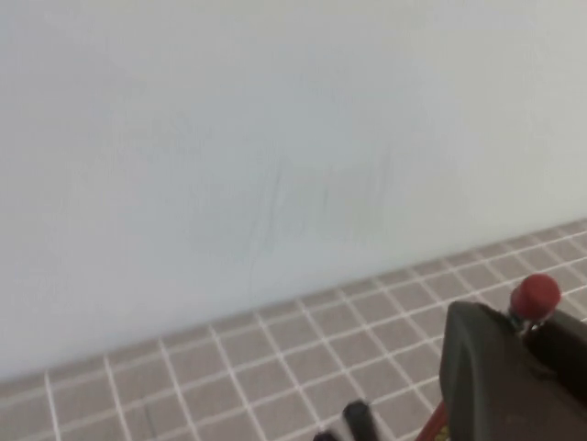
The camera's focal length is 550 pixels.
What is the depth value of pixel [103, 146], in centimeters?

39.7 centimeters

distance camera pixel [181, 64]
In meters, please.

0.388 meters

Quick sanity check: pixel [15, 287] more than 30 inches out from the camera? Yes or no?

no

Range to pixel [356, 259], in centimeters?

59.4 centimeters

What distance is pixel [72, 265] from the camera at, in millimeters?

441 millimeters

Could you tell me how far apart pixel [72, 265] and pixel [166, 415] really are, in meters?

0.143 meters

